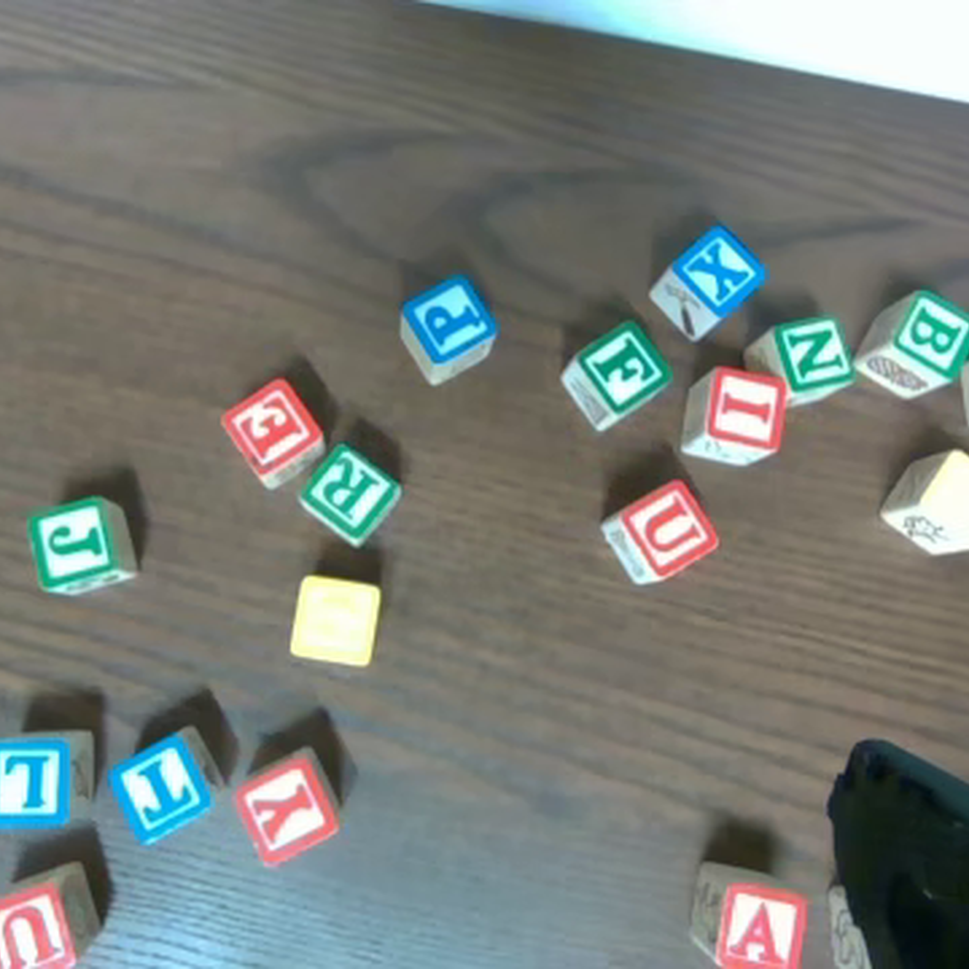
Measuring in pixels up from the bottom edge of the photo, is the blue block near column 162, row 790 at a lesser height than the green-edged block near column 353, row 493?
A) no B) yes
=> B
Which way should the yellow block near column 335, row 604 slide to get closer to the centre of the photo, left or right?
A) left B) right
=> B
If the arms must not cross, with one working from the image's left and the other from its right, which object goes to the right arm, the yellow block near column 335, row 604 or the blue block near column 162, row 790?
A) the blue block B) the yellow block
=> B
